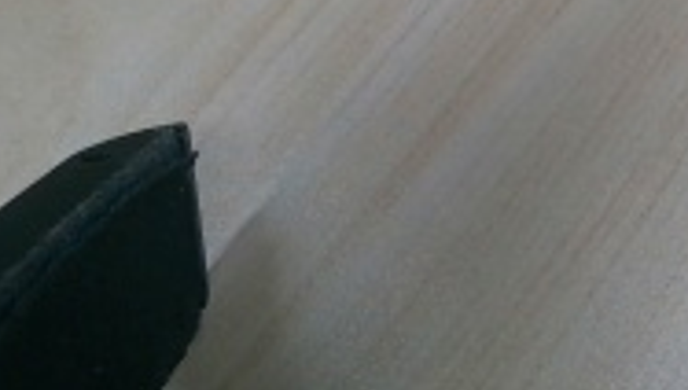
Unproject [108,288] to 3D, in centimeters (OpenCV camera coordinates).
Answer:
(-1.9, 0.8, 7.5)

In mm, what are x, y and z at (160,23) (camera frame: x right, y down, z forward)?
(-28, -27, 128)

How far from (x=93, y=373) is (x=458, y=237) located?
0.165 ft

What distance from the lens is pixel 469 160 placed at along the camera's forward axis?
111 mm

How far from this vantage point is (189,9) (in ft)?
0.421

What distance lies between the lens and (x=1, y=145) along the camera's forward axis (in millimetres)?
126

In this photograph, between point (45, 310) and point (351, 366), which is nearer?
point (45, 310)

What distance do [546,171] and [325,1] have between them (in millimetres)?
44

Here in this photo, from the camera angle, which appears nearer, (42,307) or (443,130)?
(42,307)

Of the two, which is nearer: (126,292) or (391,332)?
(126,292)

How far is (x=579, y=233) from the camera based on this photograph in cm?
10.5

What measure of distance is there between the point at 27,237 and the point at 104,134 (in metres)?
0.057

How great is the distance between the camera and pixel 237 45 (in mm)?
125

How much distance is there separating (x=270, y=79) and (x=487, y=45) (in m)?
0.033

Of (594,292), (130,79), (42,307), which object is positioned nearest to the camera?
(42,307)

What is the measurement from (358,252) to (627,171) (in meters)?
0.038

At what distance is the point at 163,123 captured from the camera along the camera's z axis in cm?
12.0

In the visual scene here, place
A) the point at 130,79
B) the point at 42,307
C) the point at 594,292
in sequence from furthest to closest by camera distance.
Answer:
the point at 130,79, the point at 594,292, the point at 42,307

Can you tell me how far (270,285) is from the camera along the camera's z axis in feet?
0.364

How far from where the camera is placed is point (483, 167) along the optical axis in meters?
0.111

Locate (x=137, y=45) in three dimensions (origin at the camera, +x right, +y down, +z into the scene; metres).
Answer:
(-0.030, -0.023, 0.128)

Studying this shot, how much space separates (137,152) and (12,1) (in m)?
0.067

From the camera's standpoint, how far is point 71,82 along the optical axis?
0.127 meters
